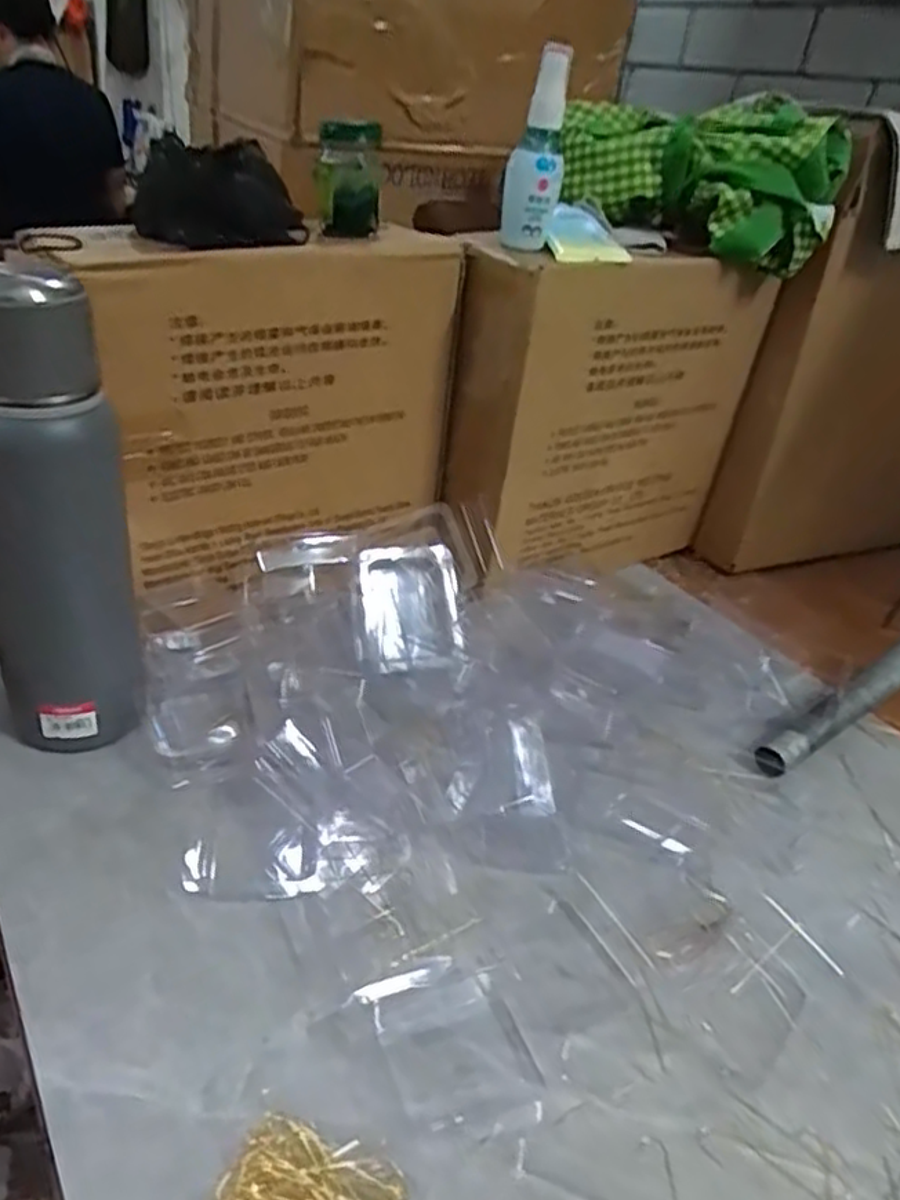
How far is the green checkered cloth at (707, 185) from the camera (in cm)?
63.9
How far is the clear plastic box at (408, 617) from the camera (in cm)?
61.2
